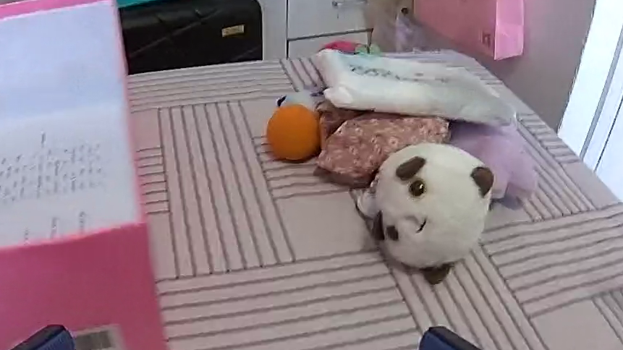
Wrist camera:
(1) Identify which is larger in the physical world, the orange ball or the white plush toy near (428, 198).
Solution: white plush toy
(2) How should the white plush toy near (428, 198) be displaced, using the camera's left/right, up/down and forward/back directions, so that it sits where the orange ball near (292, 129) is? Report lengths in mm.
Solution: 63 to the left, then 50 up, then 107 forward
